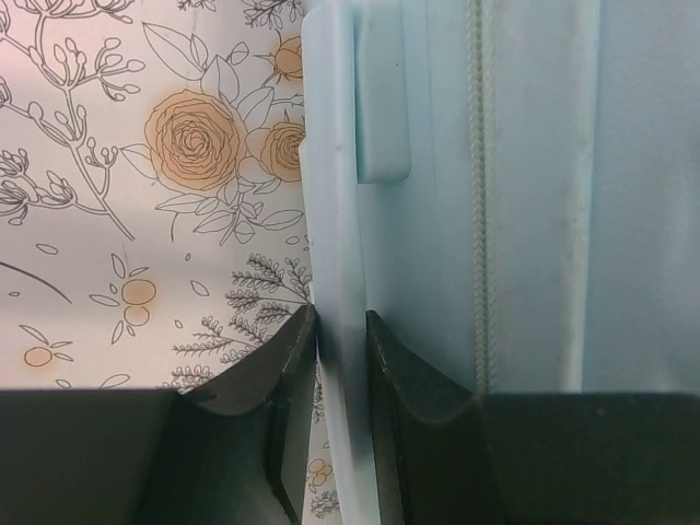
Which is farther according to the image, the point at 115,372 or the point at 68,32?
the point at 115,372

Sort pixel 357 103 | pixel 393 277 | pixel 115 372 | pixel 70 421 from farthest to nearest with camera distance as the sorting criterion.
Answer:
pixel 115 372 > pixel 393 277 > pixel 357 103 > pixel 70 421

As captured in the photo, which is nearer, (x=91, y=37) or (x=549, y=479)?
(x=549, y=479)

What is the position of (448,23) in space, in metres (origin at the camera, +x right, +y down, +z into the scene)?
(0.028, -0.063, 0.110)

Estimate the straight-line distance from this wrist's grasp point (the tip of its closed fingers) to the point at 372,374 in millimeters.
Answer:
33

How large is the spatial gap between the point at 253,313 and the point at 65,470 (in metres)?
0.166

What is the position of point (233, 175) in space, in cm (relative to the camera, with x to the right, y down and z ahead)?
(-4.6, -3.9, 18.2)

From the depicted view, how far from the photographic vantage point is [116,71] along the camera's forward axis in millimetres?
154

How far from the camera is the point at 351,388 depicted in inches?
5.12

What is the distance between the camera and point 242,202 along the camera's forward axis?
18.6 cm

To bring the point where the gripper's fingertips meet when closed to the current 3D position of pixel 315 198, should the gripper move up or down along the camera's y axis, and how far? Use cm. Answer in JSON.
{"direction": "up", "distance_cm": 3.8}

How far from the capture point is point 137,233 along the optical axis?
0.169 meters

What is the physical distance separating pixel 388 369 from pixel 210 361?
12.2 centimetres

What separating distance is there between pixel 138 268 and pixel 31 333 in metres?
0.044

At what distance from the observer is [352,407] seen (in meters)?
0.131

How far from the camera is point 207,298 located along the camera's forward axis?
0.617 ft

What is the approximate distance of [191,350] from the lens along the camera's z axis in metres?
0.190

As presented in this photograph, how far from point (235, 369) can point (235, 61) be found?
13.3 centimetres

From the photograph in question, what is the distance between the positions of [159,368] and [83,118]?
0.103 meters

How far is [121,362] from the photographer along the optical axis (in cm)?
17.7

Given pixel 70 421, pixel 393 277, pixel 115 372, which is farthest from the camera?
pixel 115 372

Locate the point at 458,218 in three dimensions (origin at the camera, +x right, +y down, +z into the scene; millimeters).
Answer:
(32, -13, 117)

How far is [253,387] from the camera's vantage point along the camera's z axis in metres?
0.082

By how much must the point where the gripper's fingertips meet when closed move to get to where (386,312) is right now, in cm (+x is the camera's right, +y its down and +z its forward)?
(1.6, -0.3, -0.7)

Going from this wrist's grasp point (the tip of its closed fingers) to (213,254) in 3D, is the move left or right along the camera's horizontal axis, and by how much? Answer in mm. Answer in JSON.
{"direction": "left", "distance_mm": 54}

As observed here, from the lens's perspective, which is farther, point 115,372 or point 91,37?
point 115,372

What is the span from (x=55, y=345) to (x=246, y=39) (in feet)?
0.466
